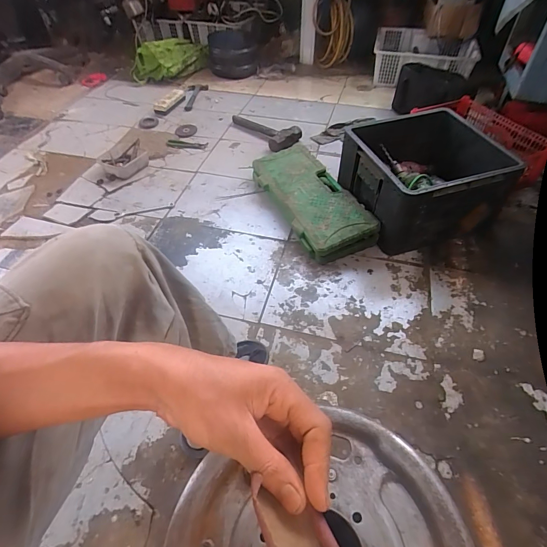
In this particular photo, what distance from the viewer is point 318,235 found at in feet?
3.19

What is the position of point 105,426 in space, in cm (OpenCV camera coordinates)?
(-33.4, 30.3, 70.2)

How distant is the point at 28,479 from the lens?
27.8 cm

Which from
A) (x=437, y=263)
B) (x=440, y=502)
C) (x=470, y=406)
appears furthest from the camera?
(x=437, y=263)

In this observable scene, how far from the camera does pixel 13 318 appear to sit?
286 millimetres

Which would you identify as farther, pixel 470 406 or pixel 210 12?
pixel 210 12

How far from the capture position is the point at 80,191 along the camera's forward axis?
122.6 cm

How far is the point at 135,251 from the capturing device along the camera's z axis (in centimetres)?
35.4

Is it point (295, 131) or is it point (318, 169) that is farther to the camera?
point (295, 131)

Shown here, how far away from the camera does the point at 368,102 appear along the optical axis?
1.60 m

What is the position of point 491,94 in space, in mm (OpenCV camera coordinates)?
(961, -791, 1565)

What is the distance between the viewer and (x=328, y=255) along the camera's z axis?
0.94m

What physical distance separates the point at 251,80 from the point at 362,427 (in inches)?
71.84

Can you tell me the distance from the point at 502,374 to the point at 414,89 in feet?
3.92

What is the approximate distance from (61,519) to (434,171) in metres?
1.25

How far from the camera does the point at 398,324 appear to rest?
850 millimetres

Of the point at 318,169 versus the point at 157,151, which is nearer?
the point at 318,169

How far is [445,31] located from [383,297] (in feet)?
4.85

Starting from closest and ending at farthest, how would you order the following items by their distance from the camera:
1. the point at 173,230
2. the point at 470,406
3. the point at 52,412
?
the point at 52,412 → the point at 470,406 → the point at 173,230

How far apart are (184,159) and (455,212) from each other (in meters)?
0.98

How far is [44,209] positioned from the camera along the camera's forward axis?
1.17 m

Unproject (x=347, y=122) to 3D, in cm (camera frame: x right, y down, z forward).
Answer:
(30.5, -61.9, 145.7)

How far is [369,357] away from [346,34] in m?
1.68
